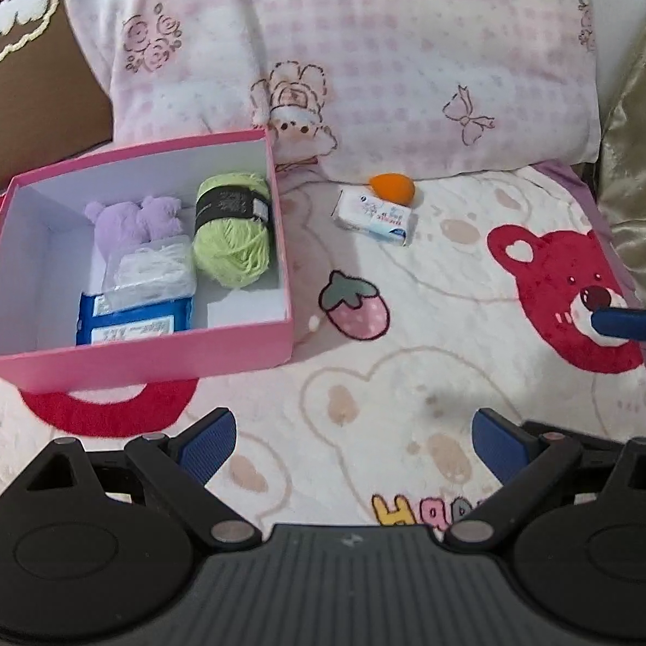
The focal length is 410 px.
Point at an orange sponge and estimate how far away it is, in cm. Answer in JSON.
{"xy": [392, 187], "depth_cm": 45.7}
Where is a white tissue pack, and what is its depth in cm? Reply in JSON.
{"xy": [374, 217], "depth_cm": 44.6}
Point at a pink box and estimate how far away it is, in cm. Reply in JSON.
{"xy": [127, 358], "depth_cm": 29.6}
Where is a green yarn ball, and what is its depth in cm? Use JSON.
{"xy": [233, 238], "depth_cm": 35.6}
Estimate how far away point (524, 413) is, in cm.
38.6
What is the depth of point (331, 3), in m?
0.341
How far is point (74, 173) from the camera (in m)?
0.334
